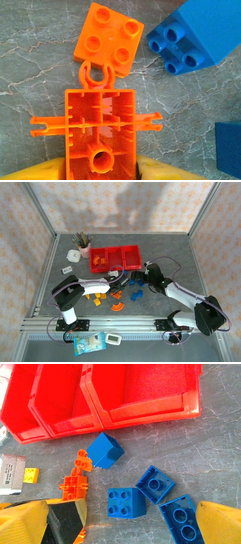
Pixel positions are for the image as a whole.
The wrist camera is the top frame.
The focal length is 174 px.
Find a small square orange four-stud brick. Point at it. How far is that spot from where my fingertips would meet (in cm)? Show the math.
Where the fingertips would meet: pixel (100, 164), depth ≈ 9.4 cm
Small square orange four-stud brick: pixel (109, 37), depth ≈ 9.2 cm
Ahead = object depth - fingertip depth = 9.2 - 9.4 = -0.2 cm
Right of the fingertips ≈ 0.5 cm
Down from the fingertips ≈ -6.9 cm
Total distance = sqrt(ahead^2 + right^2 + down^2) = sqrt((-0.2)^2 + 0.5^2 + (-6.9)^2) = 6.9 cm
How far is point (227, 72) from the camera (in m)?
0.117
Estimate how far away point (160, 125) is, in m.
0.089
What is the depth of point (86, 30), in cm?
9.0
